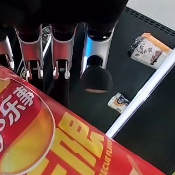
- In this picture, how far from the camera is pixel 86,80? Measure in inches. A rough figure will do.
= 5
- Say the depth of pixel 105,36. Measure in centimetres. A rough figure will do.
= 12
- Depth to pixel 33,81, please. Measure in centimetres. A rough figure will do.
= 14
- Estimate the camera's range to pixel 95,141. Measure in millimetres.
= 118
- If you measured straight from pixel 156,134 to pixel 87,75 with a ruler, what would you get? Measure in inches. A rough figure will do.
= 33
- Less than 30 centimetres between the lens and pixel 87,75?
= yes
